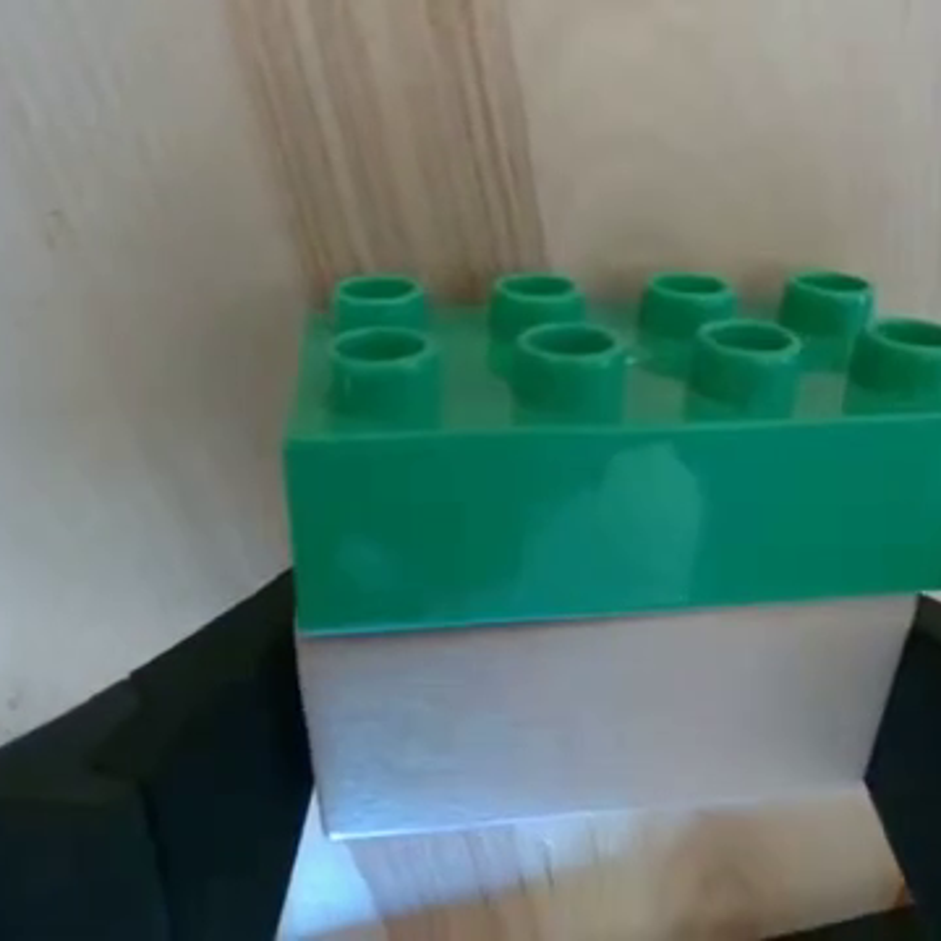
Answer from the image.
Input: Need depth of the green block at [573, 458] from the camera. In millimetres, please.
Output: about 71 millimeters
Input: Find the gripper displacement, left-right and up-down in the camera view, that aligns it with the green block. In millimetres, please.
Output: left: 5 millimeters / up: 32 millimeters
